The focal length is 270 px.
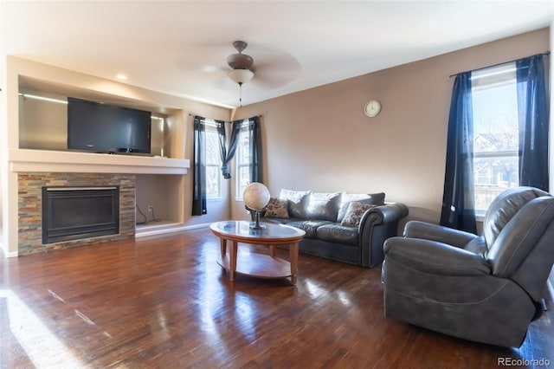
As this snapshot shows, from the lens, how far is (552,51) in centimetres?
269

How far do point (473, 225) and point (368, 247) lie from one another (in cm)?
128

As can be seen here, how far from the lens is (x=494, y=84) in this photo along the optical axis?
10.3ft

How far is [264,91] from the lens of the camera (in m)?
5.06

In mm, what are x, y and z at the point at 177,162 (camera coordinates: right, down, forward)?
(-1958, -436, 5301)

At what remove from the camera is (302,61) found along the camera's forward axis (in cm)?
375

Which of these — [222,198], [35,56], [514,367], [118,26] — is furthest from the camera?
[222,198]

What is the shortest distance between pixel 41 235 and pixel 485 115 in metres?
6.17

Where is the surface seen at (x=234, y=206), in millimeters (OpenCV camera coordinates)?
(-1020, 526, 6387)

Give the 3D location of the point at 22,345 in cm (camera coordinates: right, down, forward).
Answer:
(-164, 104, 173)

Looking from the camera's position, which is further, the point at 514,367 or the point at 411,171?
the point at 411,171

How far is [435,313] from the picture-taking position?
1.81 m

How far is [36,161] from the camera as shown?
3754mm

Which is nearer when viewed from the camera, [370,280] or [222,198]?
[370,280]

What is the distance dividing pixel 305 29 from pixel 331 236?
8.08ft

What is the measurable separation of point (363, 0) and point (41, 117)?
5.01m

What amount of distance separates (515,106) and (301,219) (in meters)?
3.02

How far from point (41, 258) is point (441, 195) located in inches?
212

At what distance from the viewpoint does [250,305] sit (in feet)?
7.61

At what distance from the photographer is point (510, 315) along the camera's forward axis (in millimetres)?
1598

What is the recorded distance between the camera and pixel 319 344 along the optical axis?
1776mm

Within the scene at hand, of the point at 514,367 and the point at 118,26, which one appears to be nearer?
the point at 514,367

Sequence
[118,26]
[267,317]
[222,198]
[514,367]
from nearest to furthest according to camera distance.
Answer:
[514,367], [267,317], [118,26], [222,198]
